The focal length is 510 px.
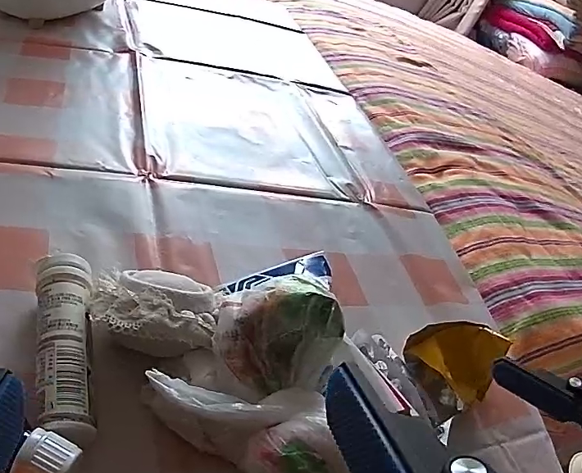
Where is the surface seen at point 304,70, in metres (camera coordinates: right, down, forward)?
(0.027, -0.241, 0.712)

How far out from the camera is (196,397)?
0.651ft

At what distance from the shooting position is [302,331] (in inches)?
8.20

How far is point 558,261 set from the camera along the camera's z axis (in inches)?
21.86

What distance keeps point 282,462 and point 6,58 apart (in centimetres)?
49.1

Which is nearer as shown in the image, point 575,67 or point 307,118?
point 307,118

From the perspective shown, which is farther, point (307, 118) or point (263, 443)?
point (307, 118)

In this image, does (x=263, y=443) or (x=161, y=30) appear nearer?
(x=263, y=443)

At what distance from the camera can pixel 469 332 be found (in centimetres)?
33.0

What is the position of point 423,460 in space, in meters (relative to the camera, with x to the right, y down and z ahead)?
(0.027, 0.042, 0.089)

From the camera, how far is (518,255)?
521 millimetres

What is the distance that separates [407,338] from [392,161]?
27.4cm

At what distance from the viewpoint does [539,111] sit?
1227mm

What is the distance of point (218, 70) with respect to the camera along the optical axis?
59.5cm

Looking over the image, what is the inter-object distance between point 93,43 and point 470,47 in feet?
4.574

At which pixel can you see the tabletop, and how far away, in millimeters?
(12, 208), 304 millimeters

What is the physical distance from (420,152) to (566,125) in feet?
3.010

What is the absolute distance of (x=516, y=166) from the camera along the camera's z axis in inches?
28.45
